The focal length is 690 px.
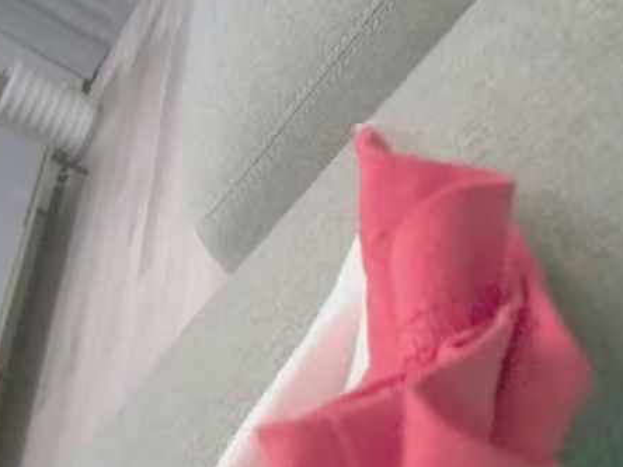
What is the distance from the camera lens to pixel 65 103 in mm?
3463

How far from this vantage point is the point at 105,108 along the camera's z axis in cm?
344.2

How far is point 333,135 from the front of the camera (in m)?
0.449

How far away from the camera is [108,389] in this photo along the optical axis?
177.6cm

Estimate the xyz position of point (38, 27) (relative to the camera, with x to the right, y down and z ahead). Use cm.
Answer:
(-132.8, -99.7, 402.8)

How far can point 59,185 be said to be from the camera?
3429 mm

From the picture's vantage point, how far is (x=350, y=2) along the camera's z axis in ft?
1.384

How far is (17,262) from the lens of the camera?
268.5cm

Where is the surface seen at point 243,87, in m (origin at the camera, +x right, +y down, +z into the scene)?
(-0.041, -0.091, 0.490)

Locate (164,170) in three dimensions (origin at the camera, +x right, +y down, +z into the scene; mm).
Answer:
(-402, -167, 2152)

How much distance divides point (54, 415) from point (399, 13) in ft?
6.573

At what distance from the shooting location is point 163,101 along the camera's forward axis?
2.529 metres

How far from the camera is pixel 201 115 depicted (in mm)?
536
